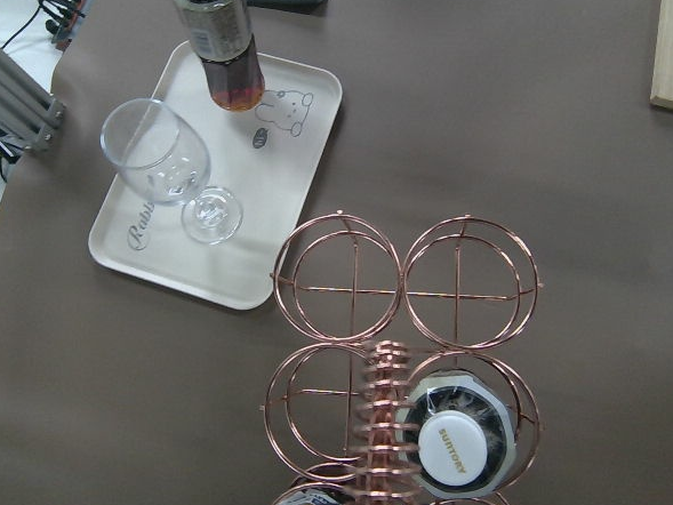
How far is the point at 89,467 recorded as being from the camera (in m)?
0.530

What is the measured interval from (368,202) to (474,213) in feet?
0.381

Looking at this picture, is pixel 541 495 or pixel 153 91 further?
pixel 153 91

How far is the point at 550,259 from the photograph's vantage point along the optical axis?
558 millimetres

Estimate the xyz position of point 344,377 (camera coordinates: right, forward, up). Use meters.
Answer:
(0.008, 0.530, -0.125)

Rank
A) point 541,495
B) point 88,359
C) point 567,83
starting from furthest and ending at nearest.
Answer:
point 567,83 > point 88,359 > point 541,495

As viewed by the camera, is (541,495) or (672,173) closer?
(541,495)

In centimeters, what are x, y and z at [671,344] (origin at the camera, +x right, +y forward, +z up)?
(33.8, 53.5, -9.3)

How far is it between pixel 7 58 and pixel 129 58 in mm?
144

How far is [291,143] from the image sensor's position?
0.612 meters

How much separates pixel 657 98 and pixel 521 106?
0.141 meters

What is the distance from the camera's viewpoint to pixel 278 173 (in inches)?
23.86

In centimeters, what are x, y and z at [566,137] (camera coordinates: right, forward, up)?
(26.0, 60.1, 13.0)

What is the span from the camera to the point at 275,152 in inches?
24.14

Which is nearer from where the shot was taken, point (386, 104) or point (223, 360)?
point (223, 360)

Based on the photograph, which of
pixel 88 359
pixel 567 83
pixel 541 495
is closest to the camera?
pixel 541 495

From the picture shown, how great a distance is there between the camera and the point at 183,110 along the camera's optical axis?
622 mm

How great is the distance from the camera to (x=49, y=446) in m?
0.537

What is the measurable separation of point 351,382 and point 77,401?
0.937 feet

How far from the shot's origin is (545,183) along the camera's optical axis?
58.8cm

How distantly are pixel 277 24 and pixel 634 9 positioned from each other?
43.7cm

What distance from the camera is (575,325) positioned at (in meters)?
0.544

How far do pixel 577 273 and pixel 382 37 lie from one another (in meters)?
0.359
